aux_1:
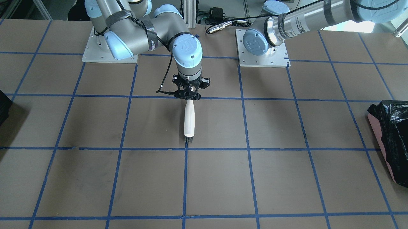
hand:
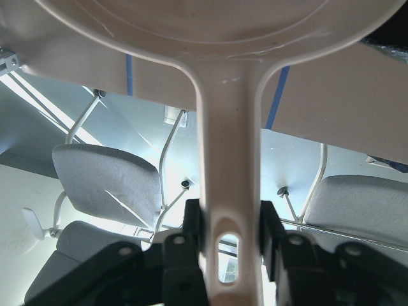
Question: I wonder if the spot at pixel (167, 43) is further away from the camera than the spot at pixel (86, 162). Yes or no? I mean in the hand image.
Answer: no

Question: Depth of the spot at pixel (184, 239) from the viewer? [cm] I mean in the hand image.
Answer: 10.9

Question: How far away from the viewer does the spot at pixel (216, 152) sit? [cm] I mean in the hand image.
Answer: 13.9

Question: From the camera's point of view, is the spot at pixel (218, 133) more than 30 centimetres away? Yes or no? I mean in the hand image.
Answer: no

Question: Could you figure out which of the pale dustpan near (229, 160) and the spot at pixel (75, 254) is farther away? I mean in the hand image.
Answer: spot at pixel (75, 254)

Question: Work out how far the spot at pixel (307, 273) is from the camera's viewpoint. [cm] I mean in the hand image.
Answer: 8.8

